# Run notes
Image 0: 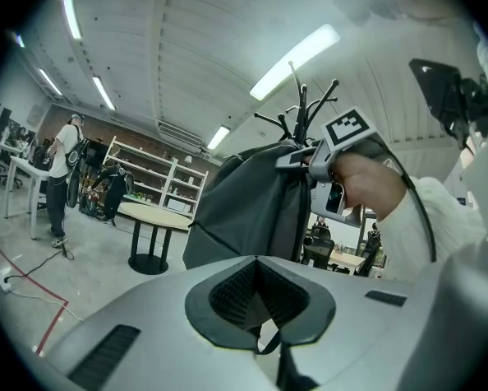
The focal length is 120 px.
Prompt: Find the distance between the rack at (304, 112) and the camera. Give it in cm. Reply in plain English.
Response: The rack at (304, 112) sits about 39.1 cm away.

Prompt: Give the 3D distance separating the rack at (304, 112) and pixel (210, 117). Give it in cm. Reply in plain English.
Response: Just about 260.8 cm.

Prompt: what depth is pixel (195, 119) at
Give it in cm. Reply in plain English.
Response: Maybe 257.7 cm.

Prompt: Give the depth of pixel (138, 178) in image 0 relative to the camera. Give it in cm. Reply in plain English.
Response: Maybe 298.9 cm.

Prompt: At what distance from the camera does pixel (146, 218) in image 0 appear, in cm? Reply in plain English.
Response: Roughly 96.8 cm.

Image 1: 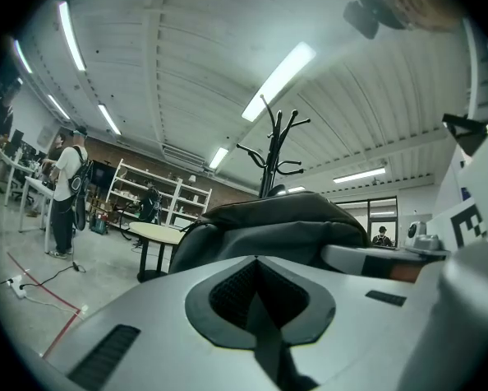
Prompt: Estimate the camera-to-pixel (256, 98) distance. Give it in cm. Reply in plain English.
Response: 123.4 cm from the camera.

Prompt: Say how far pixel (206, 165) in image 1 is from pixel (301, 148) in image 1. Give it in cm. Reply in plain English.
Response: Best guess: 284.9 cm.

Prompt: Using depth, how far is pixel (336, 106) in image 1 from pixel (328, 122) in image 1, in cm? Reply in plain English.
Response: I'd say 30.7 cm.

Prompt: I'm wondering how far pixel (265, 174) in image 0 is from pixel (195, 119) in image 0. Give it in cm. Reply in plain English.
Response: 316.7 cm or so.

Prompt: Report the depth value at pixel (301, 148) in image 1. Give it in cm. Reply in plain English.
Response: Its depth is about 234.0 cm.

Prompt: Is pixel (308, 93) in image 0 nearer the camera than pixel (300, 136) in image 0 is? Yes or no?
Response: no

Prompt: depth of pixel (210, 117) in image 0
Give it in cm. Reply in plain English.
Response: 240.0 cm, roughly.

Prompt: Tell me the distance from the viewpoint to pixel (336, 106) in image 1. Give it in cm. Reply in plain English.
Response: Maybe 123.5 cm.

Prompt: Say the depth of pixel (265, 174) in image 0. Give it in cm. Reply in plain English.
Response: Around 21.1 cm.

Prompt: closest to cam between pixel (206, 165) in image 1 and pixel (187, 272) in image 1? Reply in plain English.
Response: It's pixel (187, 272) in image 1.

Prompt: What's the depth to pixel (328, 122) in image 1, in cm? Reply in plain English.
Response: About 152.5 cm from the camera.

